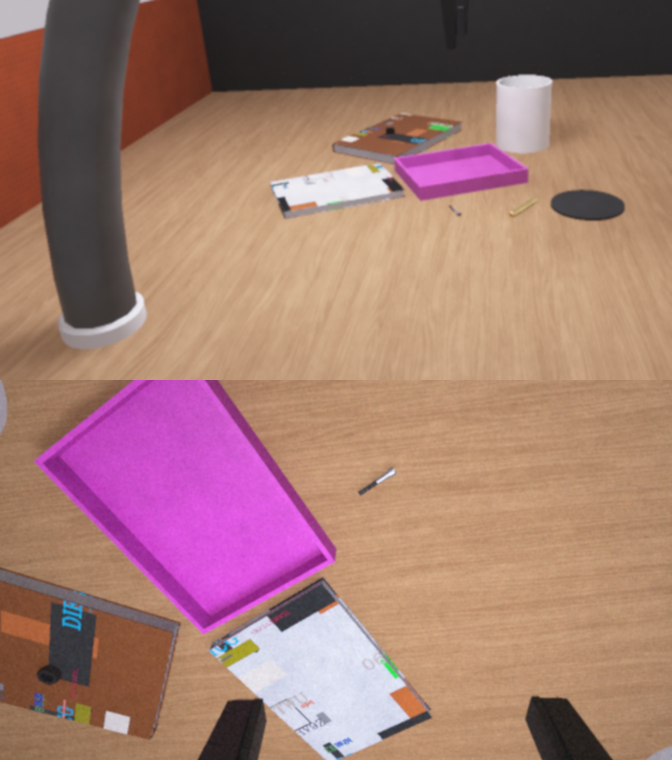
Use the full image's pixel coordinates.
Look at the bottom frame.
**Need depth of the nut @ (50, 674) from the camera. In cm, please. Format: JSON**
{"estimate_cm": 41}

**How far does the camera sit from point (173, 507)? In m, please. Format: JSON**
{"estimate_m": 0.35}

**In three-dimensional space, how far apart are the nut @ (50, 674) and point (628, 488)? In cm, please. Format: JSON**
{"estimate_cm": 50}

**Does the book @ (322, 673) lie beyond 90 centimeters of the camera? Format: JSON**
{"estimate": false}

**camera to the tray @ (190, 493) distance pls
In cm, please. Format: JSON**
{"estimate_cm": 34}

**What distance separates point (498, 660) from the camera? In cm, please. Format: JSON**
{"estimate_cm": 41}

